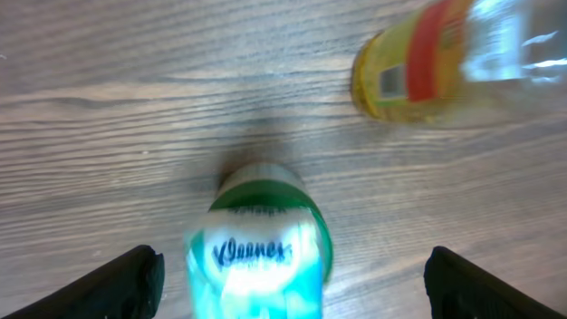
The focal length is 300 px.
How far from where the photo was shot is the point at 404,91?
5.51 inches

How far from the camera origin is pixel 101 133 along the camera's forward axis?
0.666 ft

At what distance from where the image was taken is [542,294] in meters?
0.250

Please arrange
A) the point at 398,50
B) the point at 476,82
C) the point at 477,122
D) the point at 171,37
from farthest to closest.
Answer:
the point at 477,122 > the point at 171,37 > the point at 398,50 > the point at 476,82

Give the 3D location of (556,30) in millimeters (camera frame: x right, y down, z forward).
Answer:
(78, -37, 83)

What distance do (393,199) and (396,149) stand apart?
0.129 feet

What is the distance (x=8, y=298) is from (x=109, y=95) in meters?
0.168

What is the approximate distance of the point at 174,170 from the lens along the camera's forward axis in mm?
211

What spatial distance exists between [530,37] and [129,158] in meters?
0.221

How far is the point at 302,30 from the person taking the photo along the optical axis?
0.203 meters

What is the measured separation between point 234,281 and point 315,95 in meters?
0.144

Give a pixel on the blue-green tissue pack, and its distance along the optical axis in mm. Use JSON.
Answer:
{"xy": [258, 258], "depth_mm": 107}

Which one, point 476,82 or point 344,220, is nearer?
point 476,82

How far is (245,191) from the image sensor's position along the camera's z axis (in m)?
0.152

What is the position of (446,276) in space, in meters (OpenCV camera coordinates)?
(0.045, 0.032, 0.081)

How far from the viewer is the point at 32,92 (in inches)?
7.71

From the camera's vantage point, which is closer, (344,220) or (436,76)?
(436,76)

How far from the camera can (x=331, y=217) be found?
8.86 inches
